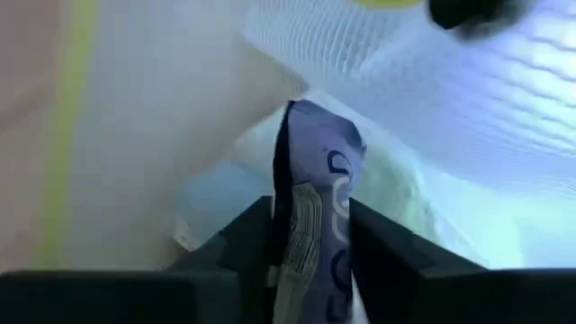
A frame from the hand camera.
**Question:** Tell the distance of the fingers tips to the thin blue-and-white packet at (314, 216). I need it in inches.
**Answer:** Close to 0.9 in.

